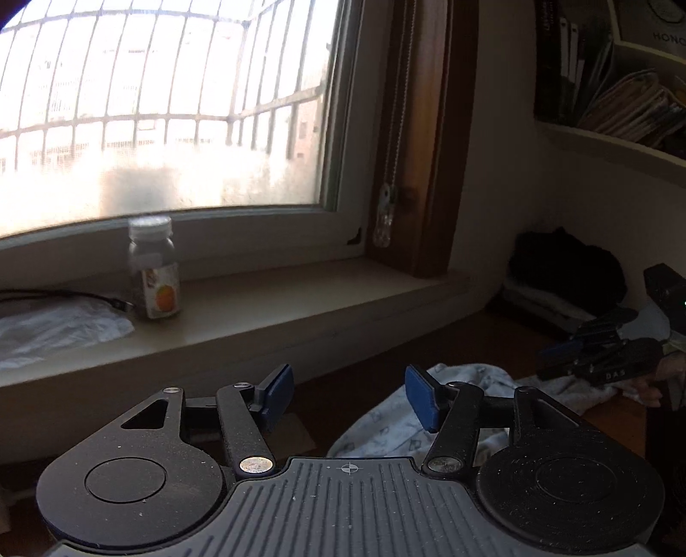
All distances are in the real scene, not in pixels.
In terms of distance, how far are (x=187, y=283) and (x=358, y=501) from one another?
34.7cm

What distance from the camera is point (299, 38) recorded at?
13.34 inches

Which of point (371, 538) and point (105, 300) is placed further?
point (105, 300)

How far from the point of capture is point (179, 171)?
317 mm

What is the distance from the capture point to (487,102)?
452mm

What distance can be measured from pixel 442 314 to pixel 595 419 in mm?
326

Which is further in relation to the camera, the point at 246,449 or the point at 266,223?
the point at 266,223

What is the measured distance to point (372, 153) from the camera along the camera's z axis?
45.4 centimetres

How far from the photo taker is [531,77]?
533mm

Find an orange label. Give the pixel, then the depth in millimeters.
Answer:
(153, 274), 235 millimeters

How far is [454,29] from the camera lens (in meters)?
0.322

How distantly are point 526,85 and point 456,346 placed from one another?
0.596 meters

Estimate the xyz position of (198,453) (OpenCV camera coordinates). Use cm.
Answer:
(-3.4, 3.6, 6.0)

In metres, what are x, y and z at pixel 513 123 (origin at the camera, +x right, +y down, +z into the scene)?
(0.335, -0.354, 0.534)

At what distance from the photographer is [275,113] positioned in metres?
0.368

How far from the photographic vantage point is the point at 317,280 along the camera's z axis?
0.395m

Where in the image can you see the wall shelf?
(630,107)

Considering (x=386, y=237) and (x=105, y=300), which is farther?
(x=386, y=237)

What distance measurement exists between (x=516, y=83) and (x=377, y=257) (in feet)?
1.588
